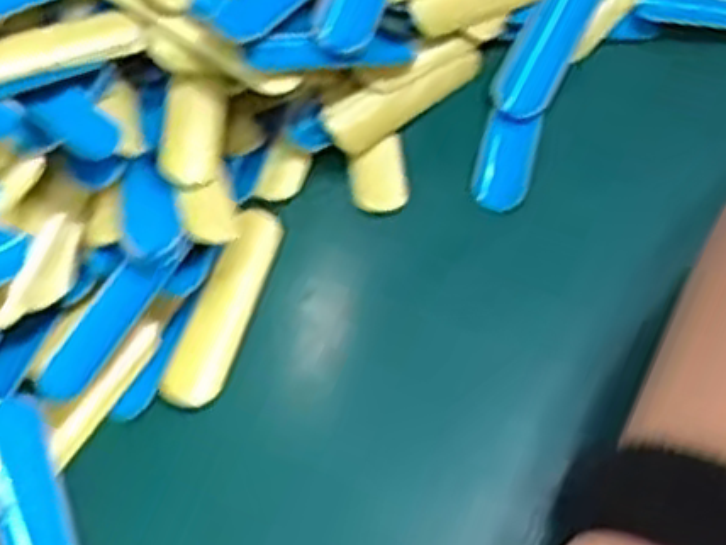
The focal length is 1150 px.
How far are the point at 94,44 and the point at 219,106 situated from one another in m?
0.04

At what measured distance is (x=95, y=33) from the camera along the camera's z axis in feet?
0.99

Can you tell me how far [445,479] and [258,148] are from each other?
10.8 centimetres

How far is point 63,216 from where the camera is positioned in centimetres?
29.4

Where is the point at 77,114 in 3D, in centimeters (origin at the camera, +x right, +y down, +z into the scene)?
(-7.1, -3.9, 28.6)

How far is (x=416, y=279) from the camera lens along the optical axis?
0.34 metres

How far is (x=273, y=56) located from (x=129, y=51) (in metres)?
0.04

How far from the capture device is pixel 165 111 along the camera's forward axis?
0.32m

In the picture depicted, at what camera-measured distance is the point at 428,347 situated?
13.36 inches

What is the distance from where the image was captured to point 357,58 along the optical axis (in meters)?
0.33

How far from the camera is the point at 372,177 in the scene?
331 millimetres

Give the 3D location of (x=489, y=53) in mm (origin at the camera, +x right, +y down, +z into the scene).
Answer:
(40, -69, 370)

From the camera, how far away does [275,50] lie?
31.4 cm

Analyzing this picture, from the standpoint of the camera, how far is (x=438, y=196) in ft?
1.13

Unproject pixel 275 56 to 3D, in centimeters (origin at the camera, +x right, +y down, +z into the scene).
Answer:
(-2.4, -5.8, 31.4)
